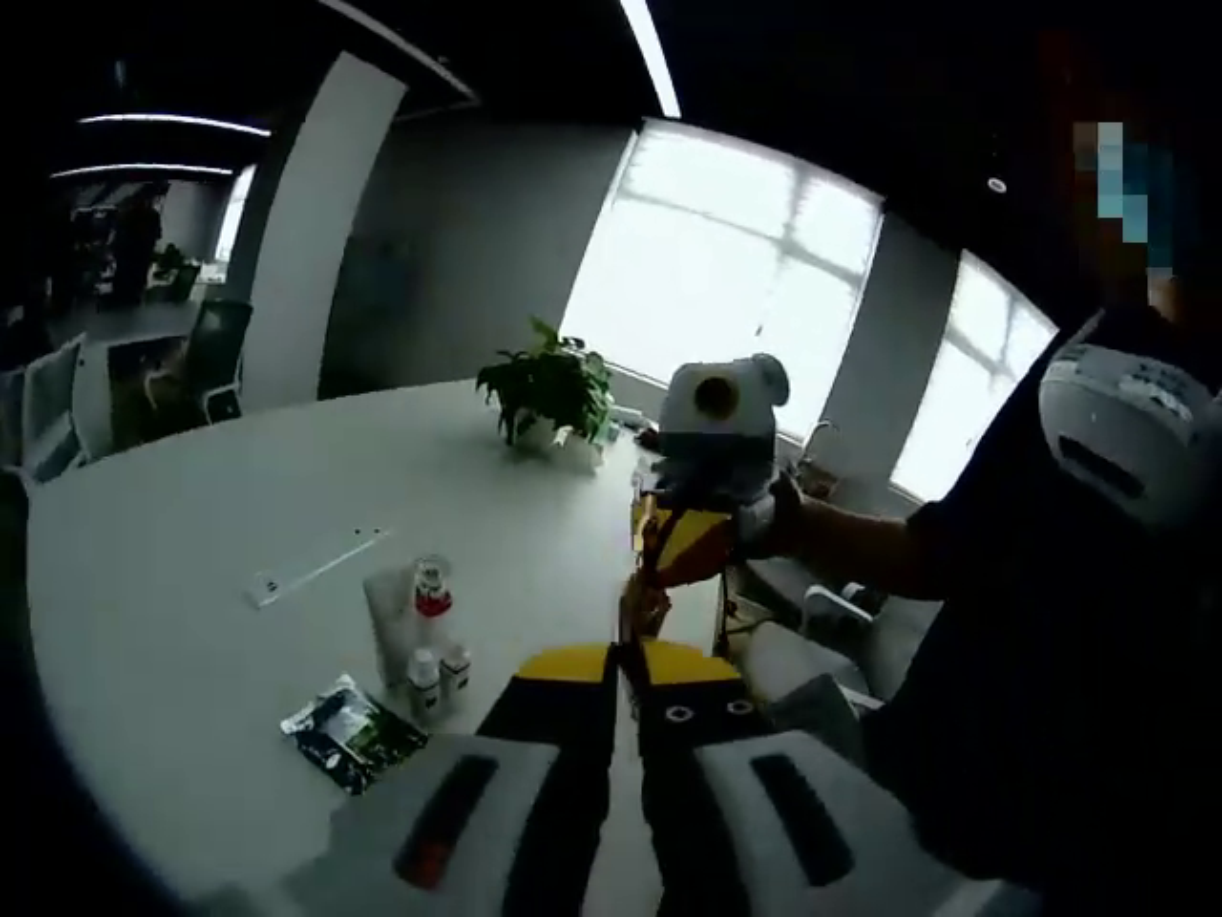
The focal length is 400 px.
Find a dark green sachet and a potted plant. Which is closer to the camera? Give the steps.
Dark green sachet: at (352, 730), depth: about 27.5 cm
Potted plant: at (552, 390), depth: about 106.3 cm
Compare the depths: 27.5 < 106.3
Answer: dark green sachet
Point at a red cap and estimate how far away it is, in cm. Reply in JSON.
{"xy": [434, 604], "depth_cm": 35.8}
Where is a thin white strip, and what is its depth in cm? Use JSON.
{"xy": [316, 566], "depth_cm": 45.8}
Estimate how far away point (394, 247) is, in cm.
264.8
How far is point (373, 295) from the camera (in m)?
2.786
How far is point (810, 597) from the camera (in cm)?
131.1
